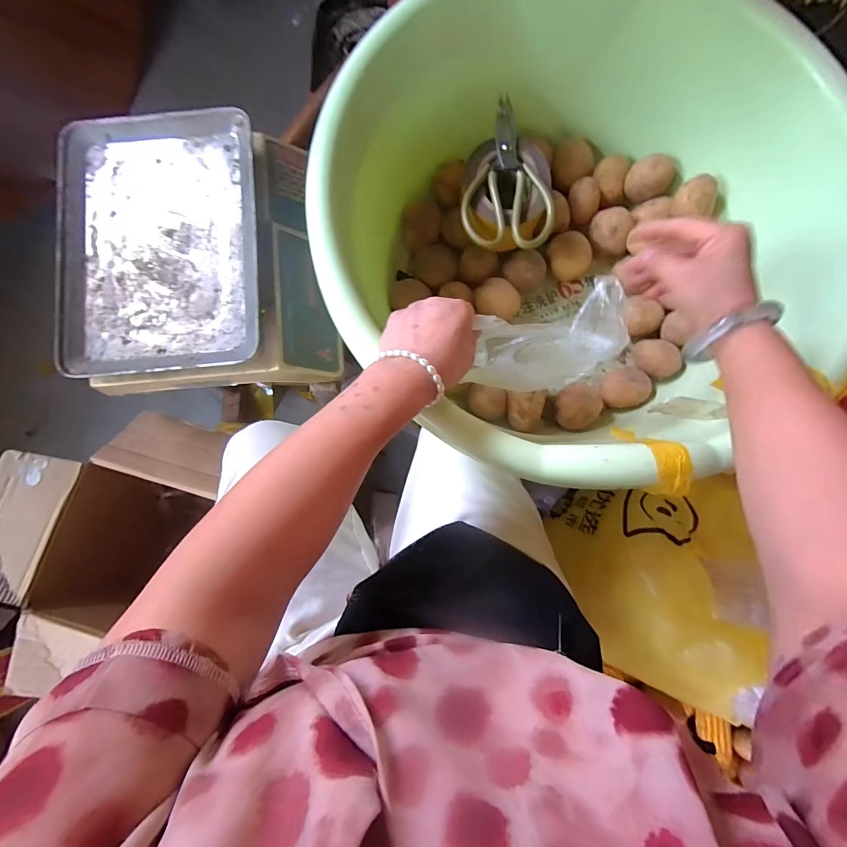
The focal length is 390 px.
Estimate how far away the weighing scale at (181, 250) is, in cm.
50.0
